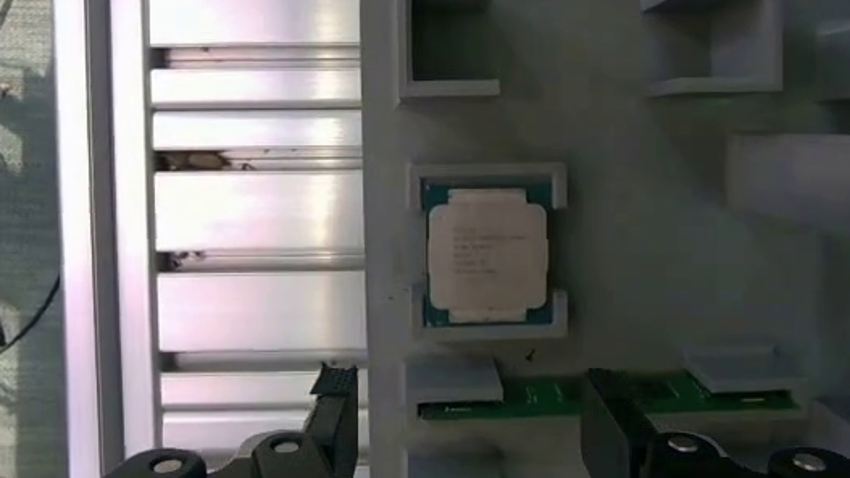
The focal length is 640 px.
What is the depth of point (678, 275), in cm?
24.8
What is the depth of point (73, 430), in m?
0.25
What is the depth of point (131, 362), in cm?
24.8
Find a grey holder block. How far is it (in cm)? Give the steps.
Pixel: (712, 29)
Edge pixels: (645, 38), (780, 33)
Span in pixels = sqrt((780 - 645)^2 + (38 - 33)^2) = 135 px
Actual span: about 4.9 cm
Distance from the camera = focal length * actual span / span in pixels = 640 * 4.9 / 135 = 23.2 cm
